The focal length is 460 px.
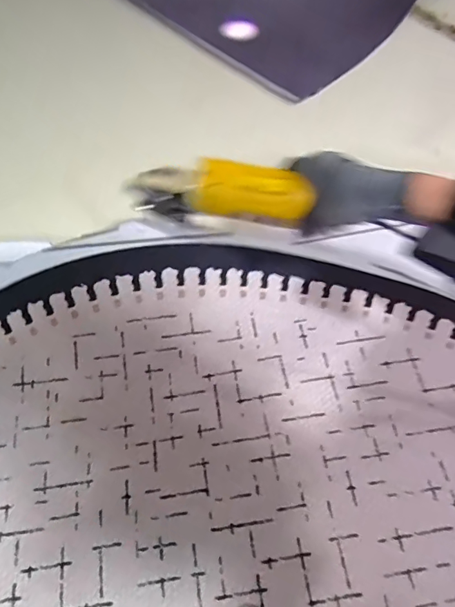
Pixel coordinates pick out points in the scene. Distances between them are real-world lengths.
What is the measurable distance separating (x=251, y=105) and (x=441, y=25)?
48.4 centimetres

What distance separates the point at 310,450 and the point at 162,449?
16.9cm

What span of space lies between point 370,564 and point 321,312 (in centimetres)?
29.6

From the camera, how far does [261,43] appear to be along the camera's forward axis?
3.891 ft

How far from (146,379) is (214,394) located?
0.089m

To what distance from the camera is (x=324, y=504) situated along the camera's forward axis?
496 mm

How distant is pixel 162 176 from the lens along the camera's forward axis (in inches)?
19.37

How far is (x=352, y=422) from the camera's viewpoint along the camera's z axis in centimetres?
54.1

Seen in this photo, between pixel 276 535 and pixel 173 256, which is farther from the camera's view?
pixel 173 256

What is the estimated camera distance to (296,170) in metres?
0.491

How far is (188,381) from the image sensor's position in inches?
22.91

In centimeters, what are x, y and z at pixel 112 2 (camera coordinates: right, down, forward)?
(-26.5, -69.5, 106.9)

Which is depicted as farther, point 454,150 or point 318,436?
point 454,150

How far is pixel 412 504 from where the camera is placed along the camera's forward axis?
494 mm

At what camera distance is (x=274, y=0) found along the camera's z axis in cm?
106.9

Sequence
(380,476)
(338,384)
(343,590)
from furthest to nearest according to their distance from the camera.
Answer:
(338,384) > (380,476) > (343,590)

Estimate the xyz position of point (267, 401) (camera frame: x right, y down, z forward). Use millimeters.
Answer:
(48, 117, 557)

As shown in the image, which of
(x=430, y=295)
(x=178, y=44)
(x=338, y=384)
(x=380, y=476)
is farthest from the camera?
(x=178, y=44)

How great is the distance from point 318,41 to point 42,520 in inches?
46.24

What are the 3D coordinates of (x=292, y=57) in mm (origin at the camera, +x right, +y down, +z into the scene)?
(169, -636, 1196)

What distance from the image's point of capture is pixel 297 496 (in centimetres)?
50.1

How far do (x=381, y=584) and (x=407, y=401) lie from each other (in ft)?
0.648

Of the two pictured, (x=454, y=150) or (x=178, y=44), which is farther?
(x=454, y=150)
